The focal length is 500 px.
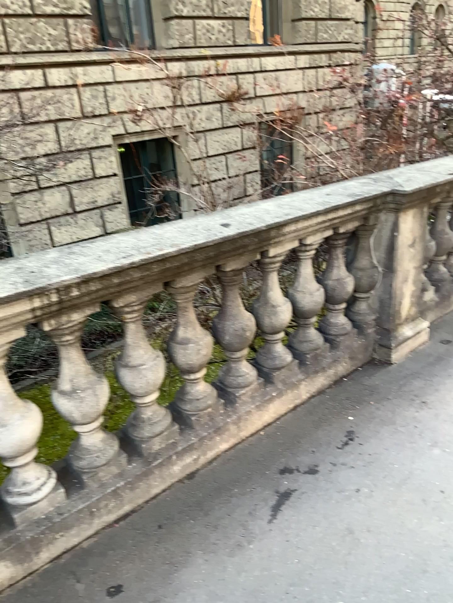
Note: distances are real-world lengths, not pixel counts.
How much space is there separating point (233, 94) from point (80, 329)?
54.4 inches

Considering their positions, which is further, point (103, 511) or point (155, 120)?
point (155, 120)

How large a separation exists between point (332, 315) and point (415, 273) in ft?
1.91

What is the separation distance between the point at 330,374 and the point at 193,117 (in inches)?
61.7

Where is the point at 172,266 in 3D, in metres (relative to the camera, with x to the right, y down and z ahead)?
(-0.19, -0.10, 1.82)

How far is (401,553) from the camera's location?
5.79ft

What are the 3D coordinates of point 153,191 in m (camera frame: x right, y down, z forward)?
(-0.50, -0.72, 3.45)

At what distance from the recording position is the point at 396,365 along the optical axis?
2.95 meters

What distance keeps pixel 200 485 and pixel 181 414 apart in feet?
0.99

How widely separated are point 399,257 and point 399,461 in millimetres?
1185

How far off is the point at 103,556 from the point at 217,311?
3.48 ft

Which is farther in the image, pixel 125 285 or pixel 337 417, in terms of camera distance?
pixel 337 417

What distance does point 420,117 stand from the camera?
144 inches

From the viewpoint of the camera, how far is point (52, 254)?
5.41 feet

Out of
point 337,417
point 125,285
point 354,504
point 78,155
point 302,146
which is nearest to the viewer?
point 125,285

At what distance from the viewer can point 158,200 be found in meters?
3.47

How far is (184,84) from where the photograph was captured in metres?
2.56

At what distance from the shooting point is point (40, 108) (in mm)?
2016

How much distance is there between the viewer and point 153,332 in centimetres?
217

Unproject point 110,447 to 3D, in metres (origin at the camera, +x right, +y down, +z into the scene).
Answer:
(-0.44, 0.59, 1.93)

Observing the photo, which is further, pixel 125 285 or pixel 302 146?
pixel 302 146

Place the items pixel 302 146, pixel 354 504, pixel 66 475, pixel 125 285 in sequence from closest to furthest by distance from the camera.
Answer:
pixel 125 285, pixel 66 475, pixel 354 504, pixel 302 146

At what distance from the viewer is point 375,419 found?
2477mm
